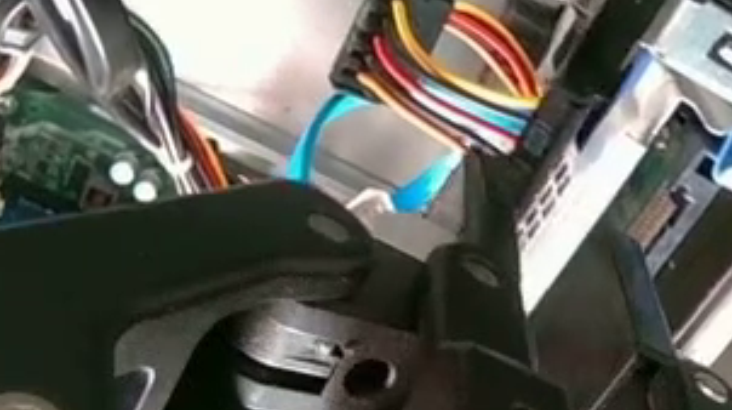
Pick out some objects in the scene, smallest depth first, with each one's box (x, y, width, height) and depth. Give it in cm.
1. green circuit board: [611, 121, 92, 126], 19.7 cm
2. multicolored wire bundle: [128, 12, 102, 180], 27.5 cm

